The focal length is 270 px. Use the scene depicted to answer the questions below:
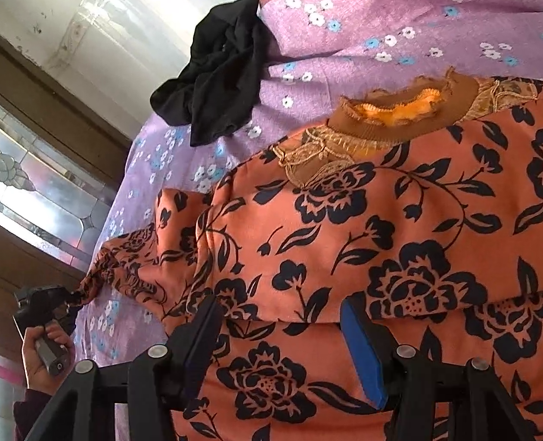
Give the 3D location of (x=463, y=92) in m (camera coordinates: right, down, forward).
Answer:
(0.165, -0.113, 0.164)

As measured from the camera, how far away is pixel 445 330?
110mm

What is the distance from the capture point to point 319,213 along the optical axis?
182 millimetres

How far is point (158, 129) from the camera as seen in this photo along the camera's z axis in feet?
1.843

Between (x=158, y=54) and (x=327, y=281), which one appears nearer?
(x=327, y=281)

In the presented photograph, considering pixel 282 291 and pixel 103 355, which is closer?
pixel 282 291

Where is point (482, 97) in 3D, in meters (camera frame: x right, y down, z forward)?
(0.175, -0.105, 0.150)

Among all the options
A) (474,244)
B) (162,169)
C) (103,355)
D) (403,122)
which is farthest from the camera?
(162,169)

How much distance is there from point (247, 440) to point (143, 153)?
602 mm

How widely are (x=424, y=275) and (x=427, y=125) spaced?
12.3 centimetres

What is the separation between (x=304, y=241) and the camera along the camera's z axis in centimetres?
18.0

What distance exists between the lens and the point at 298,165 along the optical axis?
233 mm

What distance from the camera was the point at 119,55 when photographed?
686mm

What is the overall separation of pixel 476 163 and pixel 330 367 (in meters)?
0.161

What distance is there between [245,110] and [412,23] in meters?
0.272

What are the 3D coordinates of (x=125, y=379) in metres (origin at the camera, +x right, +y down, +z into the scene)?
(-0.046, 0.049, 0.062)

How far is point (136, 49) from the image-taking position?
0.672m

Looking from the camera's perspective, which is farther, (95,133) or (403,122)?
(95,133)

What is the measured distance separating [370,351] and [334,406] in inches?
2.96

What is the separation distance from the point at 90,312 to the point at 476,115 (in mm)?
581

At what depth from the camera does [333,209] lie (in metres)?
0.176

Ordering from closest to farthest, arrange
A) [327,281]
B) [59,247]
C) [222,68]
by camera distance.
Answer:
[327,281] < [222,68] < [59,247]

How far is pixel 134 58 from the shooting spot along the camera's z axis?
0.702m
